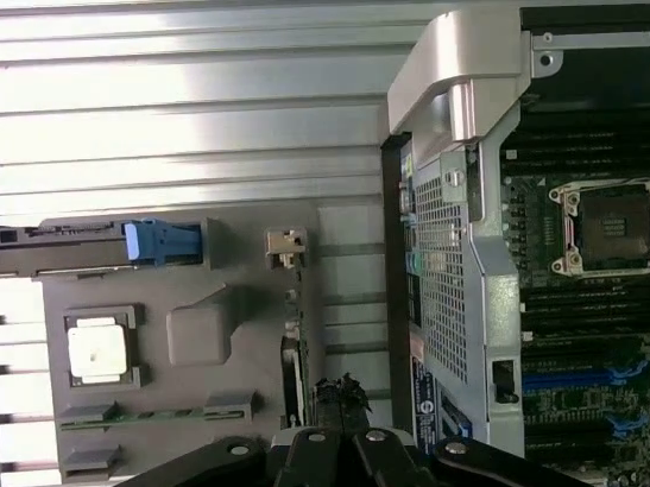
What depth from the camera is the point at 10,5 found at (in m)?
0.37

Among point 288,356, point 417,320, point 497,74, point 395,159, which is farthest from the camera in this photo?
point 395,159

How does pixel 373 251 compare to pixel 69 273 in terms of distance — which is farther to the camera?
pixel 373 251

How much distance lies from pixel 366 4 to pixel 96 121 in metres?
0.23

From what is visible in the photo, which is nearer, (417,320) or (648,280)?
(417,320)

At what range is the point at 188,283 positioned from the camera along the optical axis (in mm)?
362

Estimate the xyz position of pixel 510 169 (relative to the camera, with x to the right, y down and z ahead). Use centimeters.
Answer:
(14.2, -5.7, 36.1)

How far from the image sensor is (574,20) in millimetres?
211

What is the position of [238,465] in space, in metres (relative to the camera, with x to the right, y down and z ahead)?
(-0.018, 0.045, 0.093)

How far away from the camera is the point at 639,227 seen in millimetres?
366

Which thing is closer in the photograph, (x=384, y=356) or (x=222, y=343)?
(x=222, y=343)

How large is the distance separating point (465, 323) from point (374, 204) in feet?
0.53

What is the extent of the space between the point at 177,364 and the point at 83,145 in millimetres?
230

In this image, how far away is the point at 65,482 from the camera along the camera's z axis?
334 mm

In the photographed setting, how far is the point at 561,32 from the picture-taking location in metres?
0.21

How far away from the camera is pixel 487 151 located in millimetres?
225

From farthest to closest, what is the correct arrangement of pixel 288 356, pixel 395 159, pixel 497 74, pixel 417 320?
pixel 395 159 → pixel 417 320 → pixel 288 356 → pixel 497 74

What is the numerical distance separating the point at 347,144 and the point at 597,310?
0.771ft

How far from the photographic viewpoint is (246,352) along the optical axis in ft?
1.21

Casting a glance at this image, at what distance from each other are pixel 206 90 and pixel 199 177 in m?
0.07

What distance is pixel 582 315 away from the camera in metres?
0.36

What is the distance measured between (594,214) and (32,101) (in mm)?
450

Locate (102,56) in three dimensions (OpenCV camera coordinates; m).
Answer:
(-0.176, -0.148, 0.369)
